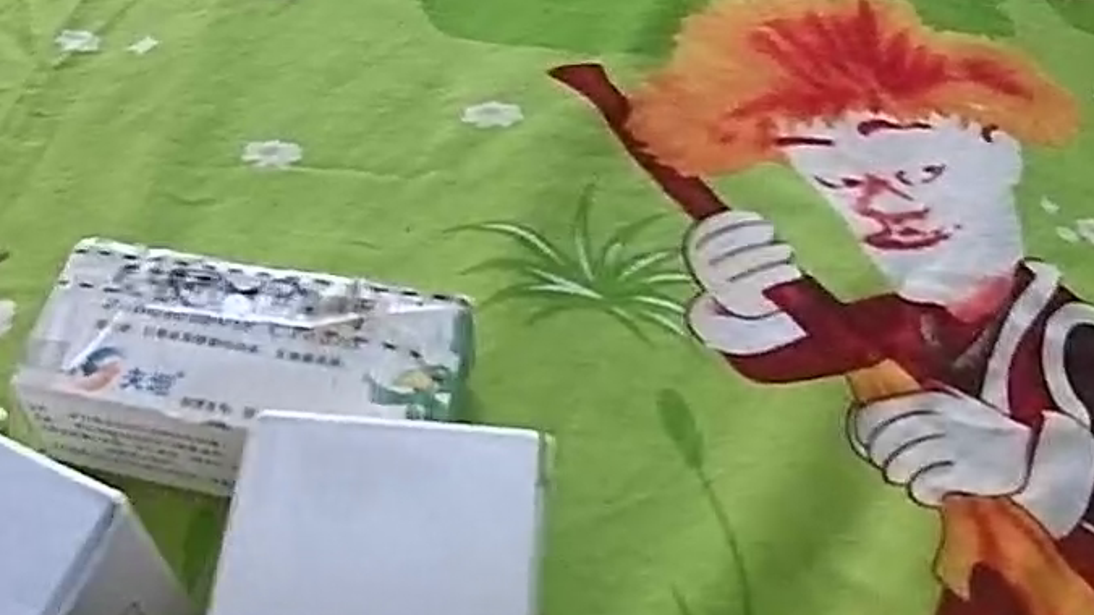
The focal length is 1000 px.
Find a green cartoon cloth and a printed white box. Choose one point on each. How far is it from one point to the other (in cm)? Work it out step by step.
Green cartoon cloth: at (1028, 232), depth ≈ 21.4 cm
Printed white box: at (156, 356), depth ≈ 15.2 cm
Offset in the image plane ≈ 18.4 cm
Depth offset = 21.4 - 15.2 = 6.2 cm
Total distance = √(offset in the image plane² + depth offset²) = √(18.4² + 6.2²) = 19.4 cm
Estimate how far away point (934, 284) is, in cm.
20.3
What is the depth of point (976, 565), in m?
0.169
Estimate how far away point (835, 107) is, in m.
0.232
